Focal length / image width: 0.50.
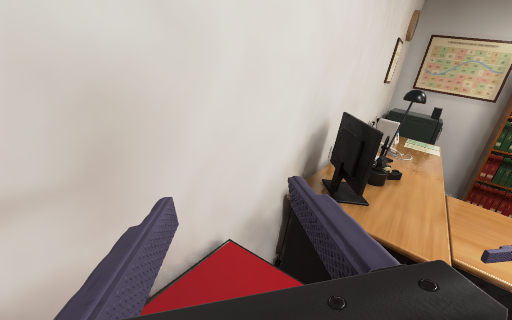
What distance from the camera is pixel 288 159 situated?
1.154m

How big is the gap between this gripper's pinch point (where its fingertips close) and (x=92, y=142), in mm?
335

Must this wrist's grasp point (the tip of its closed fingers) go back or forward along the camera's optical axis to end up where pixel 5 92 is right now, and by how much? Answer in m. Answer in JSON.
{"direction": "forward", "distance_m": 0.114}

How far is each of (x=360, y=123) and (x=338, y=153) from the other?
0.207 metres

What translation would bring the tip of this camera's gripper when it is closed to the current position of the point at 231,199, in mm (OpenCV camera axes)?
(-62, 97, 650)

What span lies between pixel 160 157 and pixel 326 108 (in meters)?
1.023

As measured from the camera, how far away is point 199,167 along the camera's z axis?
0.668 metres

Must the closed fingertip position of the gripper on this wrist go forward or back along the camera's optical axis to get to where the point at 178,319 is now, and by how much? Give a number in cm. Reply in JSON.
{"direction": "back", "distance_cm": 13.7}

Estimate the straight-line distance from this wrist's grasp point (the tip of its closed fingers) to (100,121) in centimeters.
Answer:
33.4

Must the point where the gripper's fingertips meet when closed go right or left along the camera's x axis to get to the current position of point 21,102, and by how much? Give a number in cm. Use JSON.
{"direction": "left", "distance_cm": 28.1}

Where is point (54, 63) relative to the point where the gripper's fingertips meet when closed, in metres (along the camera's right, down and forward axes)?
(-0.250, -0.160, 0.144)

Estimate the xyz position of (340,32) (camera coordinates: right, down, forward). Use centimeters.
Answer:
(37.9, -57.1, 117.7)

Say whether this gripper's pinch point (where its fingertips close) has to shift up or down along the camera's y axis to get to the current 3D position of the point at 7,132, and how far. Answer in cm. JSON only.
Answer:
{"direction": "up", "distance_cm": 6.7}

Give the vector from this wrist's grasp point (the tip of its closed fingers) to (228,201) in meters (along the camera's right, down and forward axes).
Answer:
(-0.070, 0.101, 0.638)

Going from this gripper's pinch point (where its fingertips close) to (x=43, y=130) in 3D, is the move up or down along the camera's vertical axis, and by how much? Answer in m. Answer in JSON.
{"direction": "up", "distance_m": 0.073}

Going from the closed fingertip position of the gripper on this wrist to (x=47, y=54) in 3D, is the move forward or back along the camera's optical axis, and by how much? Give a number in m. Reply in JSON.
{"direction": "forward", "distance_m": 0.135}

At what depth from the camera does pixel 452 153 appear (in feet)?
10.784

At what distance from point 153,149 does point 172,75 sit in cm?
15.1

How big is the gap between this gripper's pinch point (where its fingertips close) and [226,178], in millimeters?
589

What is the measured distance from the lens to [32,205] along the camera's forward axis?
38.2cm
